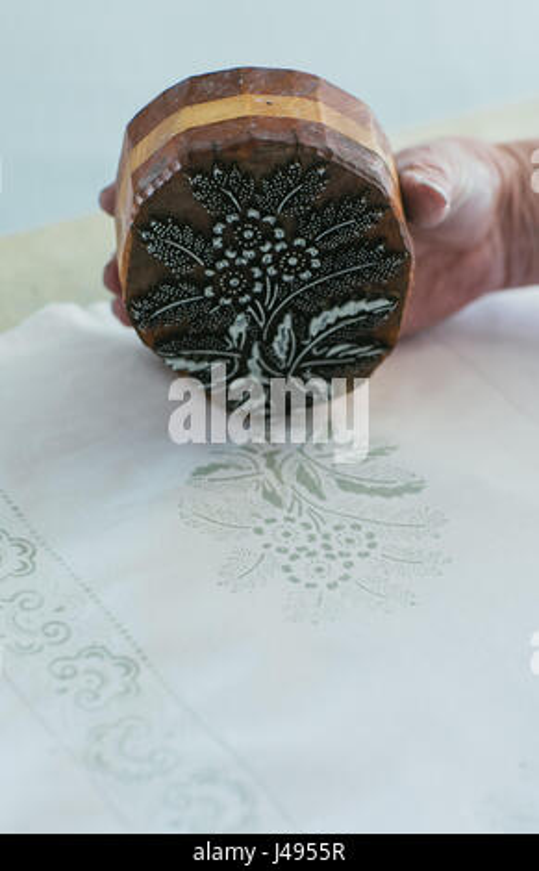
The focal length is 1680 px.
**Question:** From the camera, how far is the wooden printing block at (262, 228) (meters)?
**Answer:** around 0.658 m

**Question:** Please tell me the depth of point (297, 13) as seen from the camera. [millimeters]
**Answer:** around 974 mm

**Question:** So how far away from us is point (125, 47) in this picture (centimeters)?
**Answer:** around 90.1 cm

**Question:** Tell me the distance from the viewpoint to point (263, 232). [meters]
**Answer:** around 0.660 m

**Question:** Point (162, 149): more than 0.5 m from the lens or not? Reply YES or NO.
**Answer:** YES

